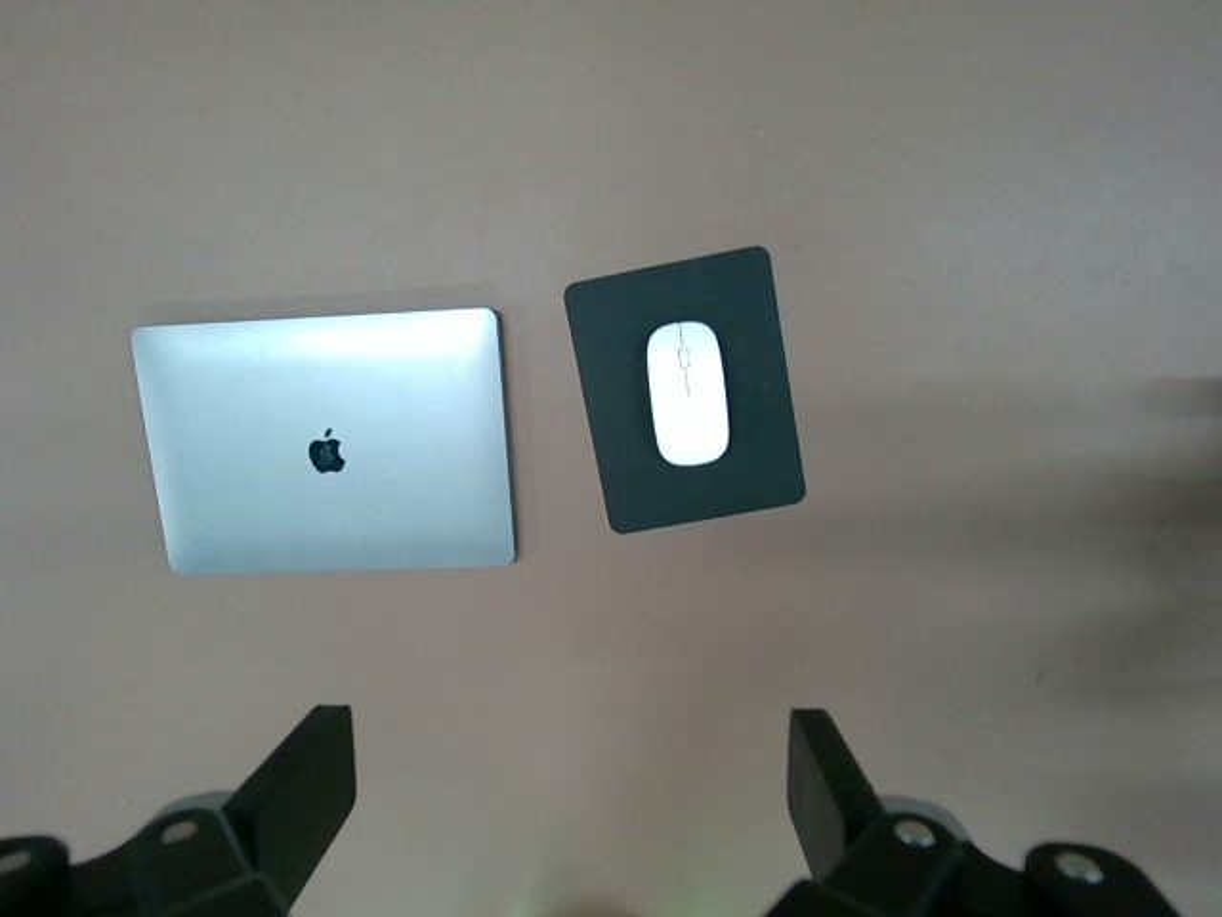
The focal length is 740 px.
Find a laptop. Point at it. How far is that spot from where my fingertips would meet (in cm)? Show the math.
Where the fingertips would meet: at (570, 746), depth ≈ 16.4 cm
Laptop: at (319, 444), depth ≈ 61.1 cm
Ahead = object depth - fingertip depth = 61.1 - 16.4 = 44.7 cm
Right of the fingertips ≈ -23.6 cm
Down from the fingertips ≈ -8.1 cm
Distance = √(ahead² + right² + down²) = √(44.7² + (-23.6)² + (-8.1)²) = 51.2 cm
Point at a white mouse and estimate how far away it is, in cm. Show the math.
Pixel: (684, 354)
Edges: (679, 322), (695, 464)
Size in pixels = √((695 - 679)² + (464 - 322)²) = 143 px
True size ≈ 11.2 cm
Distance from the camera = focal length × true size / size in pixels = 740 × 11.2 / 143 = 58.0 cm
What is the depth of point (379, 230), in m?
0.59
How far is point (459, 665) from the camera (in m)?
0.65
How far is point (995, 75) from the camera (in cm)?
54.6
